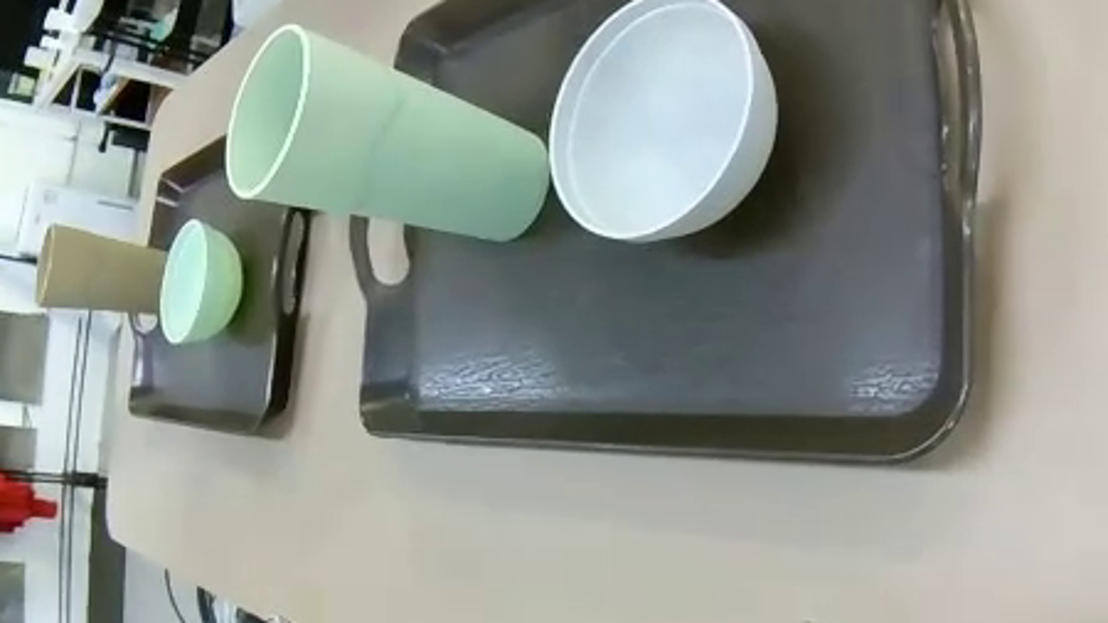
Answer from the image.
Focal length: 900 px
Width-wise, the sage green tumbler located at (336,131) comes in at 2.8 inches.
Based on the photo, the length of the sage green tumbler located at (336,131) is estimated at 6.9 inches.
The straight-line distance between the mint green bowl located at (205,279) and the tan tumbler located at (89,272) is 7.1 inches.
